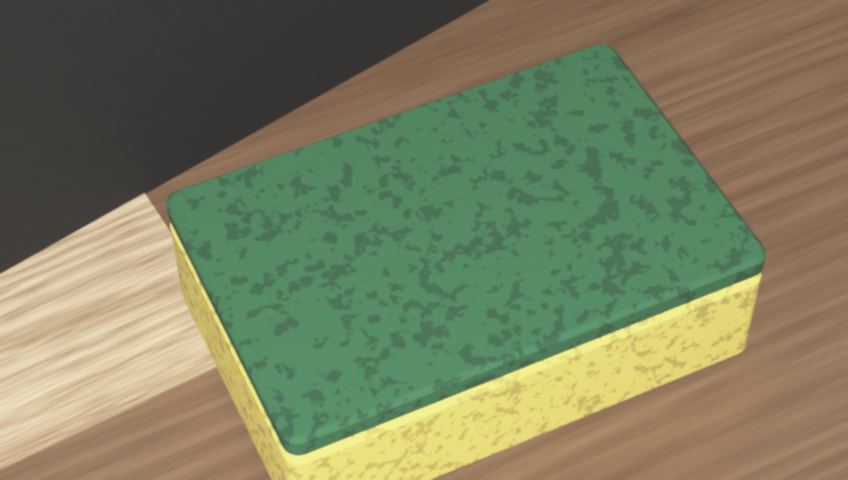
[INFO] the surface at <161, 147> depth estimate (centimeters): 41
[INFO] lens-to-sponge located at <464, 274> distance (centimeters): 36
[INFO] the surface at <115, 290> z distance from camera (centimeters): 40
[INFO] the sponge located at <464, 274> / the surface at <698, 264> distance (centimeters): 5
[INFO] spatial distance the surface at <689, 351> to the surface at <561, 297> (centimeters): 4
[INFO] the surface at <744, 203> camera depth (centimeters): 42
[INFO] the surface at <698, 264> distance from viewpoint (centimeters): 36
